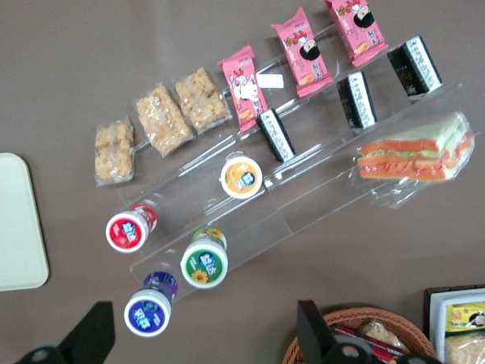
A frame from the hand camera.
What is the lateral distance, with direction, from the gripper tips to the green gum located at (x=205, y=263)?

Left: 1.8 cm

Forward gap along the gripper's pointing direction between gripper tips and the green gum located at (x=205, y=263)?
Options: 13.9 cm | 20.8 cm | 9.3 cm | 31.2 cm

20.8 cm

